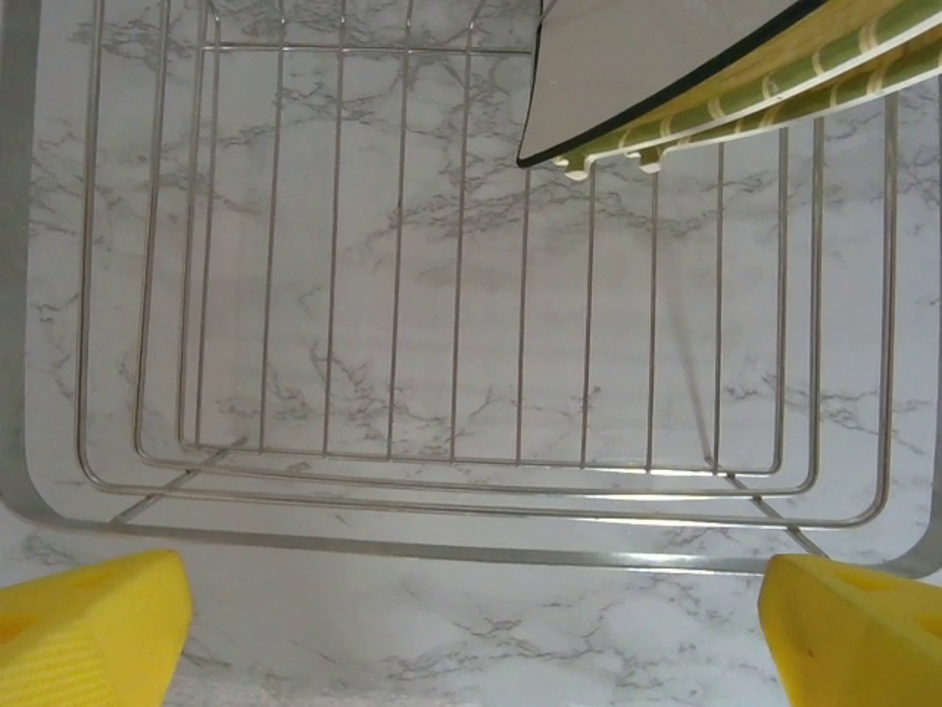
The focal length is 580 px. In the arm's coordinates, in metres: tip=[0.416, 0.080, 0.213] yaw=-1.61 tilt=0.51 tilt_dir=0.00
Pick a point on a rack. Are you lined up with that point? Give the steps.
Rack: at (443, 472)
Going straight down, the gripper lands at: (485, 462)
Gap right in the picture: about -0.021 m
Gap up in the picture: about -0.005 m
Picture right, in the arm's axes = (cos(yaw), sin(yaw)) = (cos(-1.61), sin(-1.61)) = (-0.039, -0.999)
Picture up, in the arm's axes = (-sin(yaw), cos(yaw)) = (0.999, -0.039)
Move = gap right * picture right + gap up * picture up = -0.021 * (-0.039, -0.999) + (-0.005) * (0.999, -0.039) = (-0.004, 0.021) m
Target = tip + move = (0.416, 0.080) + (-0.004, 0.021) = (0.412, 0.101) m
Length of the move = sqrt((-0.004)^2 + 0.021^2) = 0.021 m
Lined up (within 0.02 m)? 0.021 >= 0.02, so no
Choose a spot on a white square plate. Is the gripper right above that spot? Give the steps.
White square plate: at (663, 61)
Going straight down, the gripper lands at: (485, 462)
Gap right in the picture: about 0.060 m
Gap up in the picture: about 0.142 m
Picture right, in the arm's axes = (cos(yaw), sin(yaw)) = (cos(-1.61), sin(-1.61)) = (-0.039, -0.999)
Picture up, in the arm's axes = (-sin(yaw), cos(yaw)) = (0.999, -0.039)
Move = gap right * picture right + gap up * picture up = 0.060 * (-0.039, -0.999) + 0.142 * (0.999, -0.039) = (0.140, -0.065) m
Target = tip + move = (0.416, 0.080) + (0.140, -0.065) = (0.556, 0.015) m
Length of the move = sqrt(0.140^2 + (-0.065)^2) = 0.154 m
Lined up (within 0.02 m)? 0.154 >= 0.02, so no
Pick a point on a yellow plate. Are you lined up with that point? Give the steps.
Yellow plate: at (795, 81)
Going straight down, the gripper lands at: (485, 462)
Gap right in the picture: about 0.096 m
Gap up in the picture: about 0.126 m
Picture right, in the arm's axes = (cos(yaw), sin(yaw)) = (cos(-1.61), sin(-1.61)) = (-0.039, -0.999)
Picture up, in the arm's axes = (-sin(yaw), cos(yaw)) = (0.999, -0.039)
Move = gap right * picture right + gap up * picture up = 0.096 * (-0.039, -0.999) + 0.126 * (0.999, -0.039) = (0.122, -0.101) m
Target = tip + move = (0.416, 0.080) + (0.122, -0.101) = (0.538, -0.021) m
Length of the move = sqrt(0.122^2 + (-0.101)^2) = 0.158 m
Lined up (within 0.02 m)? 0.158 >= 0.02, so no
